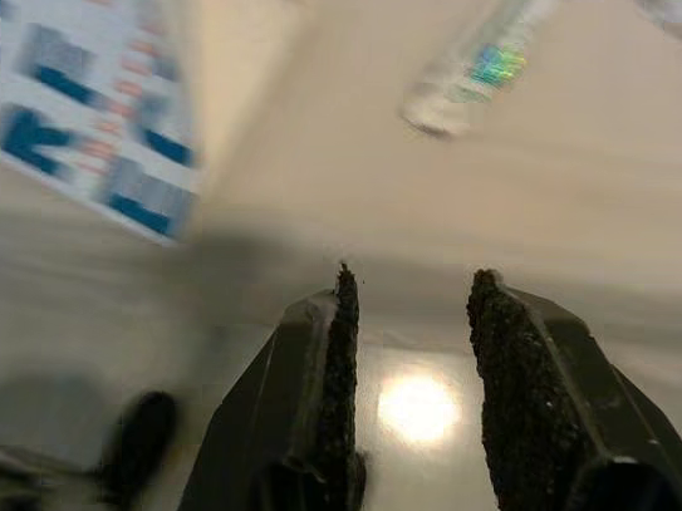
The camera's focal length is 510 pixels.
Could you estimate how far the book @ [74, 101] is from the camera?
23cm

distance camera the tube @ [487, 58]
24cm

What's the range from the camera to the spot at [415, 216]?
24cm

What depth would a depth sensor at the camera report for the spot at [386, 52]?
25cm

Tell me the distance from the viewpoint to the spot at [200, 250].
25cm

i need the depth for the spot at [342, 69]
25cm

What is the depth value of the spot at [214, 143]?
23cm

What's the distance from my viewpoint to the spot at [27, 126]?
24cm

